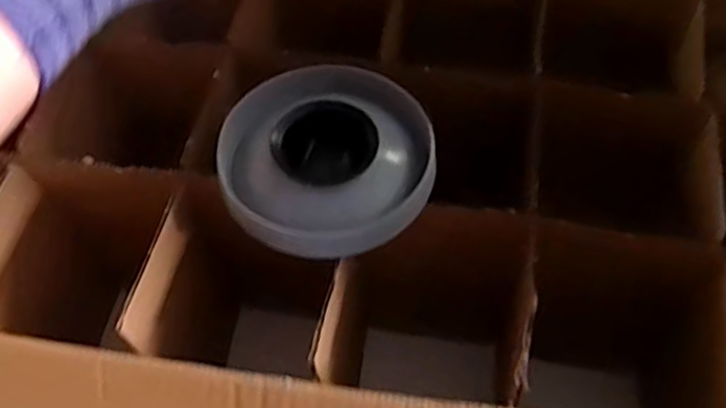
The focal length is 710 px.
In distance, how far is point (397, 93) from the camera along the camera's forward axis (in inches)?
18.26

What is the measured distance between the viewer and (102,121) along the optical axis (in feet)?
2.011

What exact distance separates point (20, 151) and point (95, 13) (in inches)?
7.79

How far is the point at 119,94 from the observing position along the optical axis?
61.1 cm

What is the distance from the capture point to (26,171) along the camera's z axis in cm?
49.9

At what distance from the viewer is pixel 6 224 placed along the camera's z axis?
49.1cm

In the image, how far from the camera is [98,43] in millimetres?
594

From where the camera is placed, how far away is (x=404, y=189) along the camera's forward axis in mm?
444

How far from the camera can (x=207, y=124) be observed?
506mm

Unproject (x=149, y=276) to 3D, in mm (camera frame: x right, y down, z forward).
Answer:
(-135, 46, 447)

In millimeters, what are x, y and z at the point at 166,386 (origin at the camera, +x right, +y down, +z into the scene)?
(-112, 105, 405)

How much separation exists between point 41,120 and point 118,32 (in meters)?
0.121

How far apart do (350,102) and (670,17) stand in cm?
34.4

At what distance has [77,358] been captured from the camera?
40.8cm

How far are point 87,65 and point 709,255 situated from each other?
0.496 meters

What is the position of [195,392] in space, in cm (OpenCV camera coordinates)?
(-9.5, 10.7, 40.1)
